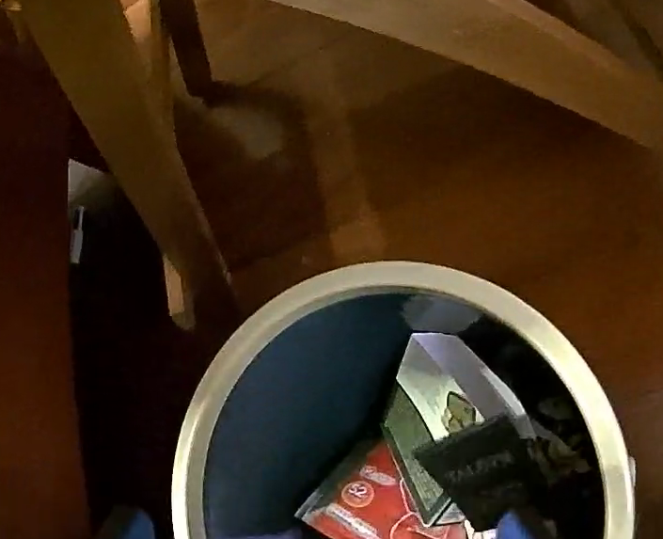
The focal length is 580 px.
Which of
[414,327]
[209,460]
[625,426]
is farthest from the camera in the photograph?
[625,426]

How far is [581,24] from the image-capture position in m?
0.513

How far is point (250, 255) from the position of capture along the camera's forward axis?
0.627 meters

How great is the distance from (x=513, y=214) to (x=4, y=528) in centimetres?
51.0

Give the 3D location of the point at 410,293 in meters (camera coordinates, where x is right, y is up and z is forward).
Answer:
(0.039, -0.011, 0.283)

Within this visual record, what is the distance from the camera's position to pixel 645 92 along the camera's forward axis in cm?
28.0

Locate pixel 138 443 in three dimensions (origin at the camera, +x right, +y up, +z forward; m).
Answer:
(-0.222, -0.194, 0.613)

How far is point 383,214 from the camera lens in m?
0.562

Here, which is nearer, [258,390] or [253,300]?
[258,390]

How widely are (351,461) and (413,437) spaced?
0.057m

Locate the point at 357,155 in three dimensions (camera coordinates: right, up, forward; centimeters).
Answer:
(2.7, 11.9, 59.2)

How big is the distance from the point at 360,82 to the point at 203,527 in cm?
48.6

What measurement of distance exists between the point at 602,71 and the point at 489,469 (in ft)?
0.738

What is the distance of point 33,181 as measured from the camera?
1.801ft

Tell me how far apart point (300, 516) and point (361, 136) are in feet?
1.281

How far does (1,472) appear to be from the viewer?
0.393 metres

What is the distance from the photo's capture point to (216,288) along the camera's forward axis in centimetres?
47.3

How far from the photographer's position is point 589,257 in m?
0.459

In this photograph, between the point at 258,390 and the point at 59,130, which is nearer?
the point at 258,390

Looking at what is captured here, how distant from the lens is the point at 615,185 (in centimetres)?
46.1

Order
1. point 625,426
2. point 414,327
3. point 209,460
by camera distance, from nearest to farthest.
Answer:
point 209,460 < point 414,327 < point 625,426

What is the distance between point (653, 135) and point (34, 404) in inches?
20.75

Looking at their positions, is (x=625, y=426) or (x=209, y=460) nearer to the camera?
(x=209, y=460)
